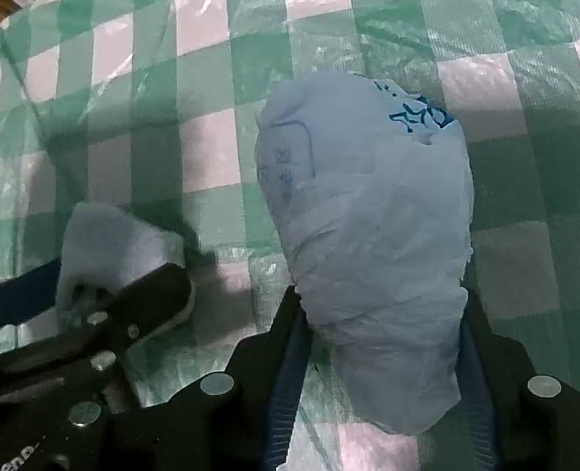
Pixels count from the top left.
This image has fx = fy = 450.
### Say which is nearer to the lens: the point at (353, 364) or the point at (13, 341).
When the point at (353, 364) and the point at (13, 341) are compared by distance to the camera, the closer is the point at (353, 364).

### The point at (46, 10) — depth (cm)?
The point at (46, 10) sits 23.6 cm from the camera.

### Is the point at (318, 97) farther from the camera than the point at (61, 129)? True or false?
False.

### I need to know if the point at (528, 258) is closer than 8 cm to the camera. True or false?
False.

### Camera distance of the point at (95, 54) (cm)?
The distance between the lens and the point at (95, 54) is 22.6 cm.

